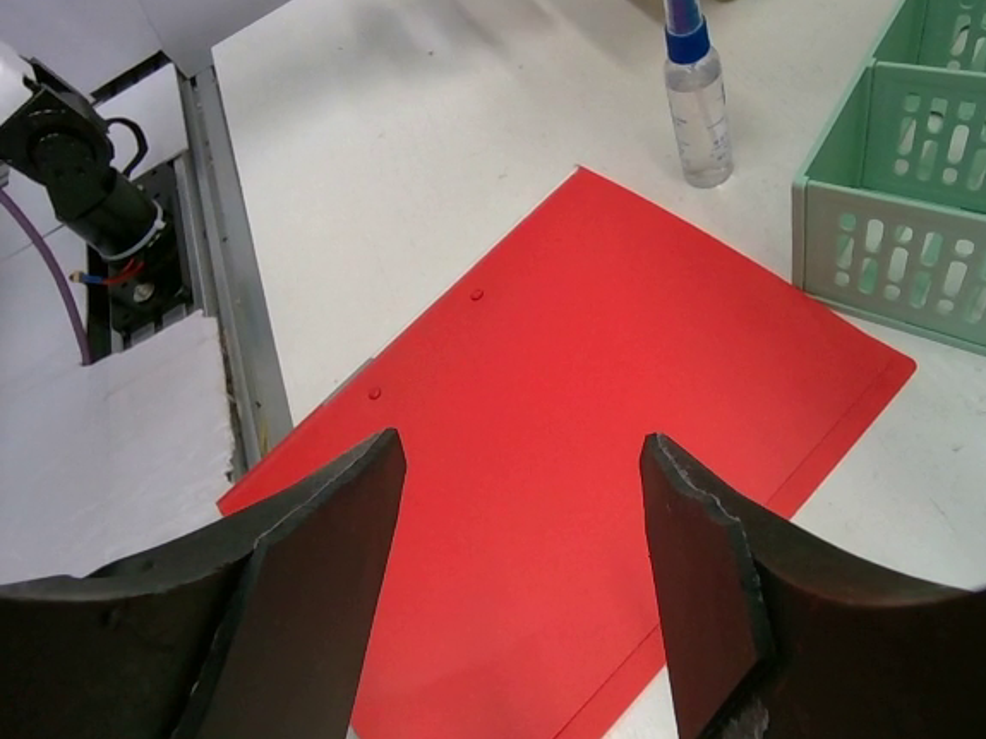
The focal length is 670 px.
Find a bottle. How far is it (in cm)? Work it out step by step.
Location: (691, 72)
Edge pixels: (666, 83), (721, 74)
Size in pixels = sqrt((721 - 666)^2 + (83 - 74)^2) = 56 px
Physical size: about 3.0 cm
Distance from the camera = focal length * physical size / size in pixels = 670 * 3.0 / 56 = 35.9 cm
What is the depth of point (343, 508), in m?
0.109
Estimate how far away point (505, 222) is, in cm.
47.1
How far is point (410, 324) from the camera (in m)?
0.425
